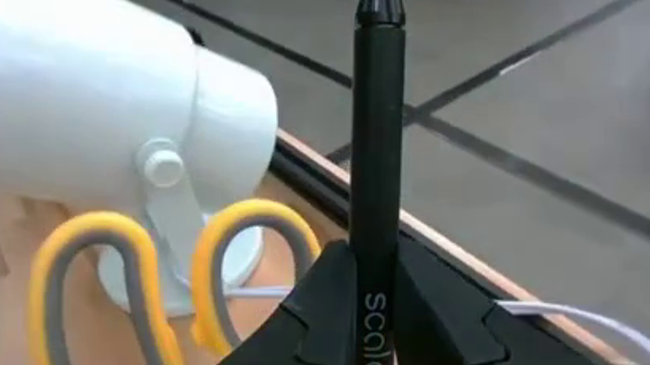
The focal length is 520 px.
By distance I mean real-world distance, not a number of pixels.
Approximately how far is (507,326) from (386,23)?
56mm

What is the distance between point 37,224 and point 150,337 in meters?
0.296

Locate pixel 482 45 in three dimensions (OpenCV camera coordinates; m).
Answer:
(0.749, -0.654, 2.434)

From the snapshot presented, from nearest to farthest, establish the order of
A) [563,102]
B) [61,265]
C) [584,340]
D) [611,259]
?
1. [61,265]
2. [584,340]
3. [611,259]
4. [563,102]

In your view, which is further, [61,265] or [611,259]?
[611,259]

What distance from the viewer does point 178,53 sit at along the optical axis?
24.4 cm

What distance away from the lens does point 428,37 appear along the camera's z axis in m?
2.569

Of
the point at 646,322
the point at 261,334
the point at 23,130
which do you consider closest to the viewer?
the point at 261,334

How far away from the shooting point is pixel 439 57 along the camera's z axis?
7.789 ft

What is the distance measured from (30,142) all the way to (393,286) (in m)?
0.166

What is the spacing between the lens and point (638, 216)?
4.885ft

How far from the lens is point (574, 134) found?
71.97 inches

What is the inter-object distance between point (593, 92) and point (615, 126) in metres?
0.247

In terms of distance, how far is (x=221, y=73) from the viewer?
0.876 ft

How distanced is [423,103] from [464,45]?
57.5 cm

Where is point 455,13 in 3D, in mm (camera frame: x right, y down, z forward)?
(706, -917, 2771)

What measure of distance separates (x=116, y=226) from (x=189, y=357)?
16.9 cm

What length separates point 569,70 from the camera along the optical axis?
2181mm

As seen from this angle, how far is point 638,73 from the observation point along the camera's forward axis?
2.103 meters

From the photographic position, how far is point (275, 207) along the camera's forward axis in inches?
5.89

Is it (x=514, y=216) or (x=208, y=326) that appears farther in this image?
(x=514, y=216)

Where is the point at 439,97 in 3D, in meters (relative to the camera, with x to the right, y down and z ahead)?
(0.470, -0.349, 2.110)

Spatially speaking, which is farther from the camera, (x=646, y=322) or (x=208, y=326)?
(x=646, y=322)
